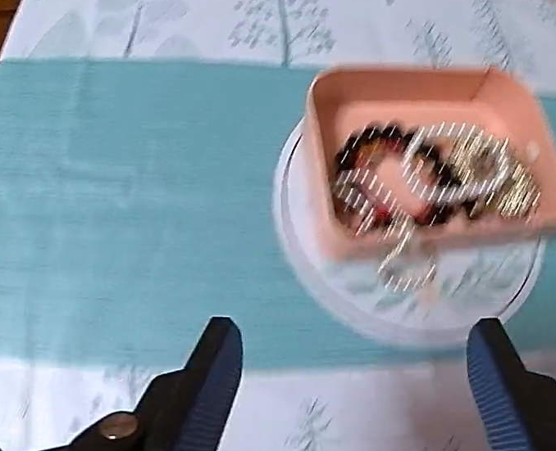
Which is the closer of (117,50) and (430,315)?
(430,315)

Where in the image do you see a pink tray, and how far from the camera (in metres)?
(503,107), 0.366 metres

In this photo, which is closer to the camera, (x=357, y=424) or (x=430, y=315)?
(x=357, y=424)

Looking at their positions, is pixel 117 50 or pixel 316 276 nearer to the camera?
pixel 316 276

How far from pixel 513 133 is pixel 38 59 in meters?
0.387

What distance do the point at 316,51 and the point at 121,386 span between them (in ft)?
0.946

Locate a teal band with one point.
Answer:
[122,205]

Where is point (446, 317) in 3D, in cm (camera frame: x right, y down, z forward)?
(10.9, 6.1, 31.3)

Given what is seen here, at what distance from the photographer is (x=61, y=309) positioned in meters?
0.292

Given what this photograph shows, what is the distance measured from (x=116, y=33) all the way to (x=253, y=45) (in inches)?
4.54

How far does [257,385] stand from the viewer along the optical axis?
28.7 cm

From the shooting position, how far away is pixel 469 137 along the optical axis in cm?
33.2

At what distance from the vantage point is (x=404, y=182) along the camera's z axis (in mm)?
346

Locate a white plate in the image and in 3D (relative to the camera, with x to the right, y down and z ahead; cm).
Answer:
[409,304], at (8.4, 5.1, 31.5)

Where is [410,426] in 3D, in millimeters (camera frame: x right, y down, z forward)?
(78, 124, 284)

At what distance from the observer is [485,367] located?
0.098m

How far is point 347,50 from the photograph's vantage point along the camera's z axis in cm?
39.4

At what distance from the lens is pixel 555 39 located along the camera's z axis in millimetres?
437

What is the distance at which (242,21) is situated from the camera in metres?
0.395

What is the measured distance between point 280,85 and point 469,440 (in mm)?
285
